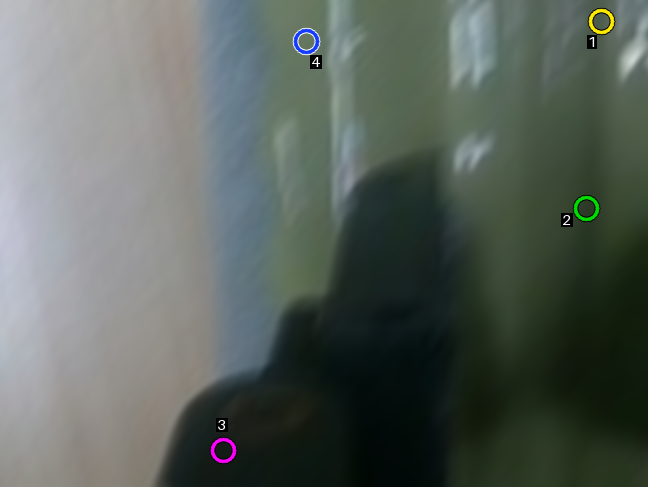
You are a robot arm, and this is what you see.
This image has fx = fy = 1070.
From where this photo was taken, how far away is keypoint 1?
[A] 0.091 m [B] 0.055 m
[A] 0.091 m
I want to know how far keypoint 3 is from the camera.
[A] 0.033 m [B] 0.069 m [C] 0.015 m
[B] 0.069 m
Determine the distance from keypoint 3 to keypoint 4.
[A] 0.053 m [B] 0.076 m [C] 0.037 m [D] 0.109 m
[A] 0.053 m
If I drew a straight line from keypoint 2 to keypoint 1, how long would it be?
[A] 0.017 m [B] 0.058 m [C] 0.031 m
[A] 0.017 m
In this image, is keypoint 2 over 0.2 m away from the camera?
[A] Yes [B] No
[B] No
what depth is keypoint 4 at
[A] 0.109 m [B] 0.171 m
[A] 0.109 m
